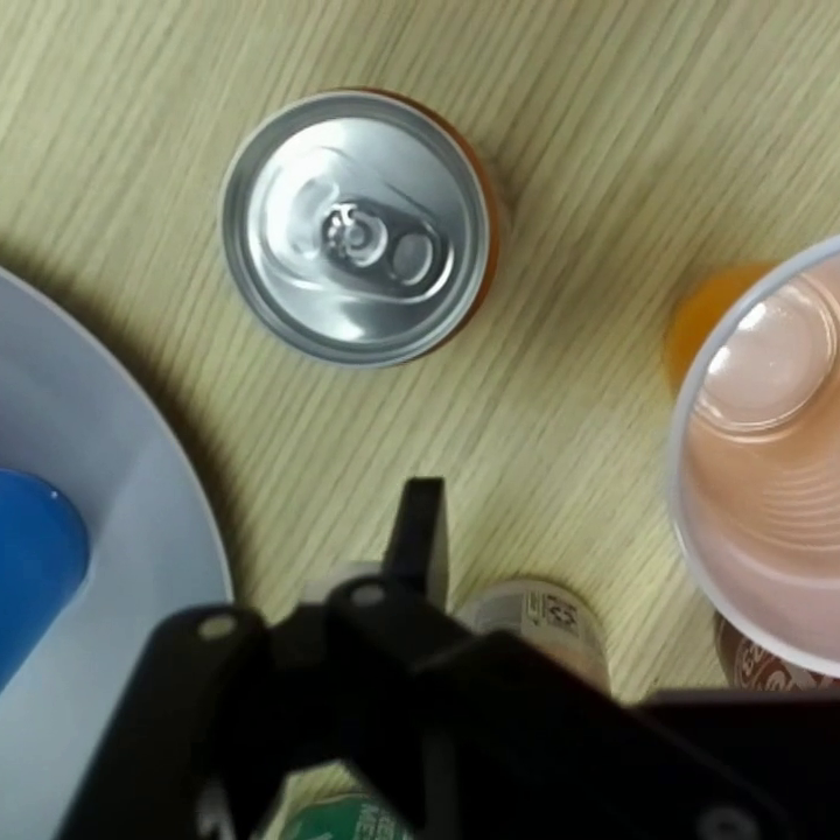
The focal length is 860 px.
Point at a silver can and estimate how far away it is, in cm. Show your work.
Pixel: (361, 214)
Opposite edges: (276, 114), (446, 340)
Size in the image = sqrt((446 - 276)^2 + (340 - 114)^2) = 283 px
True size: about 5.4 cm
Distance = focal length * true size / size in the image = 860 * 5.4 / 283 = 16.4 cm
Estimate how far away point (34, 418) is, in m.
0.29
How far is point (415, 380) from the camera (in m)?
0.28
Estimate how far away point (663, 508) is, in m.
0.29
